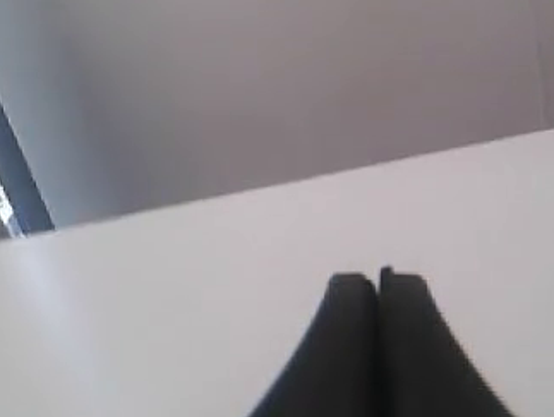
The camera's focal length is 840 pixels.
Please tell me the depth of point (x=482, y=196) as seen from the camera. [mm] roughly 685 mm
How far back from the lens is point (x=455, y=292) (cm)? roughly 58.5 cm
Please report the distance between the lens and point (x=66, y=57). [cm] roughly 99.0 cm
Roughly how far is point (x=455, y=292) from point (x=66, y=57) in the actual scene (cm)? roughly 59.2 cm
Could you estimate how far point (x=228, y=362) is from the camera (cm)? roughly 58.2 cm
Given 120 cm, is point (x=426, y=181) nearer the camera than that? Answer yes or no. yes
